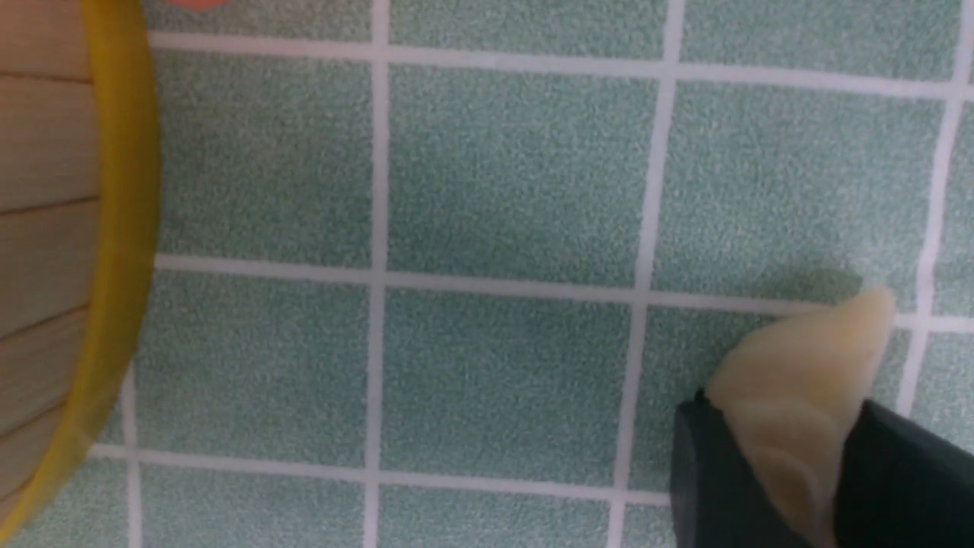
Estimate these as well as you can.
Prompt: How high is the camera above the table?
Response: around 12 centimeters

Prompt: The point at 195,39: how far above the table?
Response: around 0 centimeters

